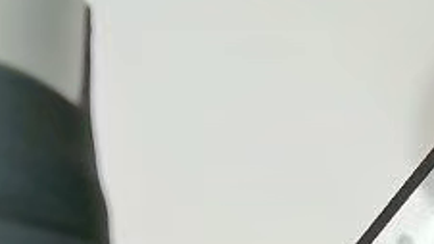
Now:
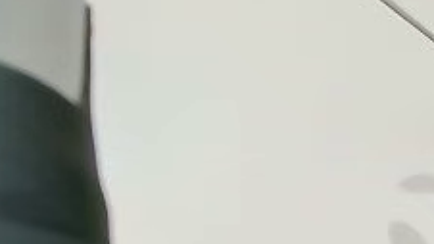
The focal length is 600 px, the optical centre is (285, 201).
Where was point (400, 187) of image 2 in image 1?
[376, 81]
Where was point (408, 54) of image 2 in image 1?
out of view
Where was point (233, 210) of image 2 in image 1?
[204, 21]
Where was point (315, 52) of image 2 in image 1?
out of view
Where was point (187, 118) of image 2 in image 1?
out of view
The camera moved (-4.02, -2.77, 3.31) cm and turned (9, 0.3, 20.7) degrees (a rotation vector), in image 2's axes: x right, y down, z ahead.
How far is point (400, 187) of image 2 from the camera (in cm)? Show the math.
Match in image 1: (376, 81)
Lens distortion: small
Corrected for the turn = (376, 81) rotated by (-9, -0.3, -20.7) degrees = (340, 152)
Shift in x = 340 - 400 = -60 px
Pixels from centre = 340 - 285 = 55 px
Depth = (focal length × move right - pixels from centre × move ahead) / shift = (600 × (-4.02) - 55 × 3.31) / (-60) = (-2412 - 182.05) / (-60) = -2594.05 / (-60) = 43.2 cm
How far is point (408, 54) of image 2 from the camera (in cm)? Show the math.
Match in image 1: out of view, so can't triangulate
Depth ≈ 38.9 cm
